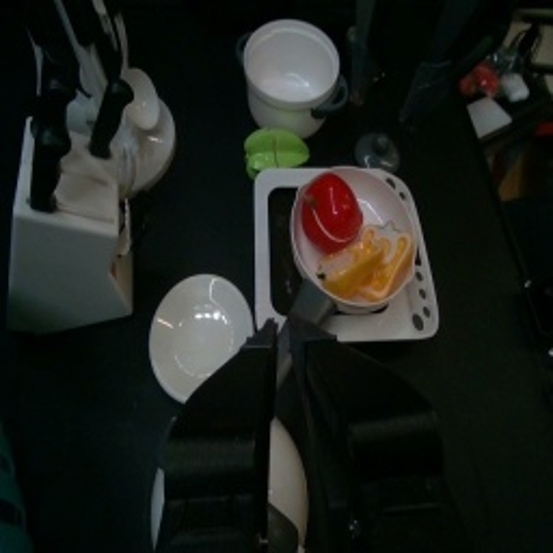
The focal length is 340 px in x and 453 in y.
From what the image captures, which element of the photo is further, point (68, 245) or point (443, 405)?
point (443, 405)

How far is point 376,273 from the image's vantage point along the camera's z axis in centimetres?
29.6

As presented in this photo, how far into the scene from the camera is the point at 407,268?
0.30 metres

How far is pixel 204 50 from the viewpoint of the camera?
0.45 m

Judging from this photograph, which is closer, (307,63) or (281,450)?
(281,450)

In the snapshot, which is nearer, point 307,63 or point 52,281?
point 52,281

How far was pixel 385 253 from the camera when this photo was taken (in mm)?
299

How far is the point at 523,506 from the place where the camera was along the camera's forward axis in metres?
0.29

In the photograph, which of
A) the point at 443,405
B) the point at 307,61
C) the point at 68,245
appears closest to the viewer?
the point at 68,245

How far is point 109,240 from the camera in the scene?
24.8 cm

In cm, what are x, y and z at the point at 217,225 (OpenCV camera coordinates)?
(-6.5, -4.3, 36.4)

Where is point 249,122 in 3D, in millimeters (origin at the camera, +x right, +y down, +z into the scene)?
(-34, -144, 413)

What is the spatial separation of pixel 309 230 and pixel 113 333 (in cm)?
19.8

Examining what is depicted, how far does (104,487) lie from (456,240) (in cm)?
39.0

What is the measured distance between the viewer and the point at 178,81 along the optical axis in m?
0.43

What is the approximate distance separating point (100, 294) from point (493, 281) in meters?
0.39

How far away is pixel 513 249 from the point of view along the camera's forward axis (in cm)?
37.2

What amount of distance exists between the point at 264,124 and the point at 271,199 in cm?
8.6

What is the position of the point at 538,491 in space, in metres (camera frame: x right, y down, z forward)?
(0.229, 0.140, 0.295)

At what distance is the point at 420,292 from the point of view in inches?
12.83

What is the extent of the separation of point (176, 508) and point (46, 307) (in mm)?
280

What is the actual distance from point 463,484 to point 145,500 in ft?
0.89

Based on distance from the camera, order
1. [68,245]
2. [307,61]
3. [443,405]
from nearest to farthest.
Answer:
[68,245] < [443,405] < [307,61]
